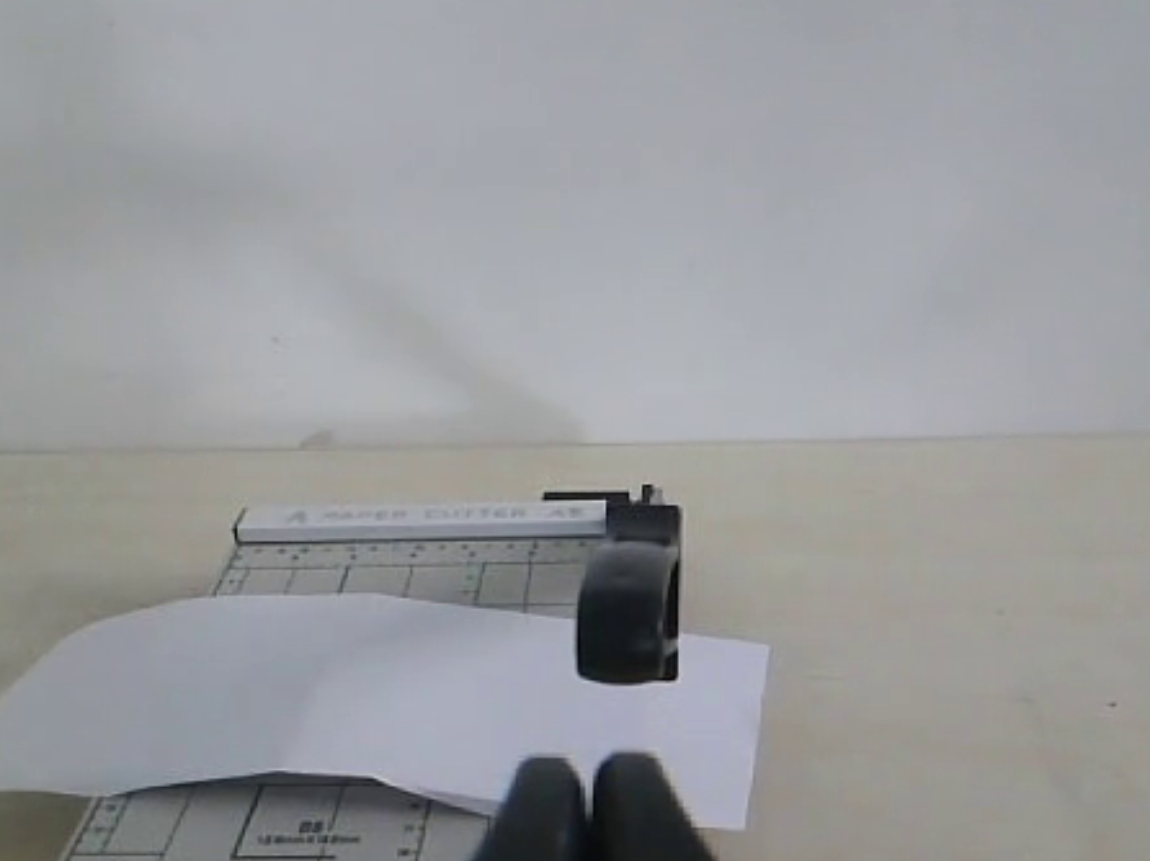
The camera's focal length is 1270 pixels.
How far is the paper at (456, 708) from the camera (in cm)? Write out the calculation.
Physical size ~ 27.9 cm
Edges: (9, 692), (759, 719)
Apparent size = sqrt((759 - 9)**2 + (719 - 692)**2) = 750 px
Distance = focal length * physical size / apparent size = 1270 * 27.9 / 750 = 47.2 cm
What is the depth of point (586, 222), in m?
0.645
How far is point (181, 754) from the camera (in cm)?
44.8
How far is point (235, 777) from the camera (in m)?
0.436
